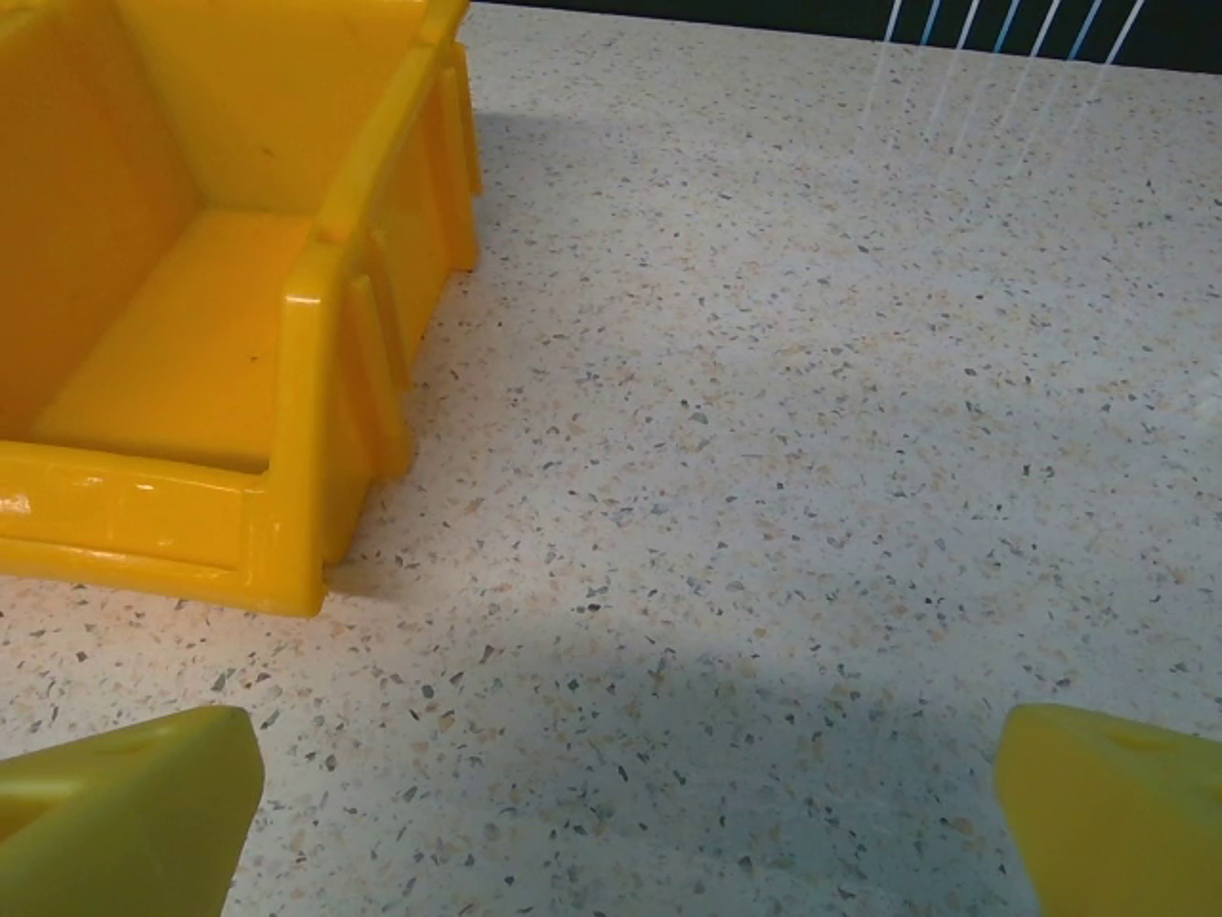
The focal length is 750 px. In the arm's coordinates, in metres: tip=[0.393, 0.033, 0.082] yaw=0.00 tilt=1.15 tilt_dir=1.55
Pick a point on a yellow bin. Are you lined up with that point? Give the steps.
Yellow bin: pixel (382, 268)
Spot straight below the gripper: (610, 869)
Gap right in the picture ≈ -0.051 m
Gap up in the picture ≈ 0.105 m
Picture right, in the arm's axes = (cos(yaw), sin(yaw)) = (cos(0.00), sin(0.00)) = (1.000, 0.000)
Picture up, in the arm's axes = (-sin(yaw), cos(yaw)) = (0.000, 1.000)
Move = gap right · picture right + gap up · picture up = -0.051 · (1.000, 0.000) + 0.105 · (0.000, 1.000) = (-0.051, 0.105) m
New position = tip + move = (0.393, 0.033) + (-0.051, 0.105) = (0.342, 0.138) m
Length of the move = √((-0.051)² + 0.105²) = 0.117 m
Lined up (within 0.02 m)? 0.117 ≥ 0.02, so no
